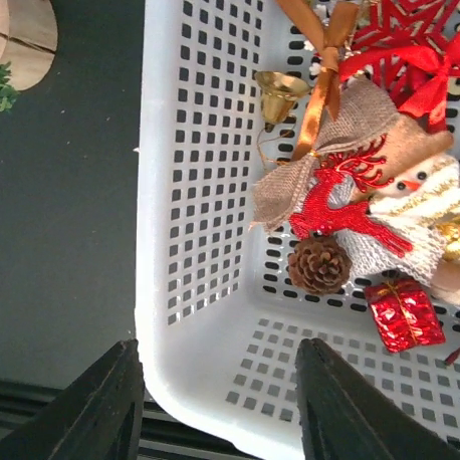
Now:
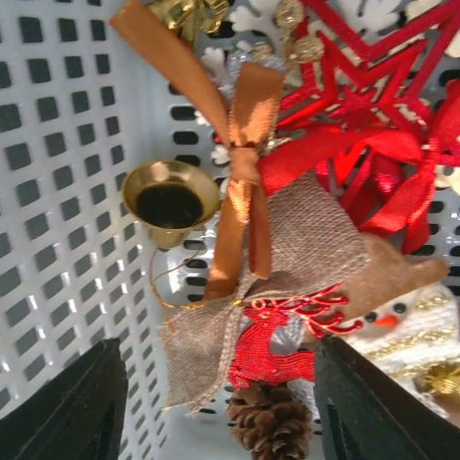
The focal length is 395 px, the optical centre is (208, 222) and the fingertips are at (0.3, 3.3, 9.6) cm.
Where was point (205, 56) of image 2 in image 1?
[315, 9]
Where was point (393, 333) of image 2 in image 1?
[415, 192]
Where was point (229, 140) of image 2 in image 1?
[323, 45]
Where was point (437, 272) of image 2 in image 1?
[446, 141]
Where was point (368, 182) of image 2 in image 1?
[405, 88]
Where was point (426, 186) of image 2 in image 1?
[441, 83]
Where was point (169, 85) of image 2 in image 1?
[291, 28]
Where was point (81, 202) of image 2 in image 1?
[235, 68]
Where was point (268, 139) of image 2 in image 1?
[346, 46]
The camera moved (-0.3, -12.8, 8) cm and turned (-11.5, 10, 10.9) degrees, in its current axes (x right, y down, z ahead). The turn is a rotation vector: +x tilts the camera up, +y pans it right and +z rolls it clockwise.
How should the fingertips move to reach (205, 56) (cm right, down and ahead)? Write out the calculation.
In image 1: (315, 9)
Lens distortion: small
With the camera's turn undone = (315, 9) rotated by (11.5, -10, -10.9) degrees = (199, -113)
Parallax in y = -113 - 56 = -169 px
Pixels from centre = -113 - 222 = -335 px
Depth = (focal length * move down - pixels from centre * move ahead) / parallax = (395 * (-12.8) - (-335) * 8) / (-169) = (-5056 - (-2680)) / (-169) = -2376 / (-169) = 14.1 cm
Right of the camera = (x - centre x) * depth / focal length = (205 - 208) * 14.1 / 395 = -0.1 cm
Down from the camera = (y - centre y) * depth / focal length = (56 - 222) * 14.1 / 395 = -5.9 cm
Offset = (right, down, depth) - fingertips = (-0.1, -5.9, 14.1) - (0.3, 3.3, 9.6) = (-0.4, -9.2, 4.5) cm
Would closing now pinch that exact spot? no
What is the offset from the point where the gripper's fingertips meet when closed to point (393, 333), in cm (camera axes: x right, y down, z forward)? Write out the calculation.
In image 1: (415, 192)
Lens distortion: small
With the camera's turn undone = (415, 192) rotated by (11.5, -10, -10.9) degrees = (325, 83)
Parallax in y = 83 - 333 = -250 px
Pixels from centre = 83 - 222 = -139 px
Depth = (focal length * move down - pixels from centre * move ahead) / parallax = (395 * (-12.8) - (-139) * 8) / (-250) = (-5056 - (-1112)) / (-250) = -3944 / (-250) = 15.8 cm
Right of the camera = (x - centre x) * depth / focal length = (393 - 208) * 15.8 / 395 = 7.4 cm
Down from the camera = (y - centre y) * depth / focal length = (333 - 222) * 15.8 / 395 = 4.4 cm
Offset = (right, down, depth) - fingertips = (7.4, 4.4, 15.8) - (0.3, 3.3, 9.6) = (7.1, 1.1, 6.2) cm
Would closing now pinch that exact spot? no
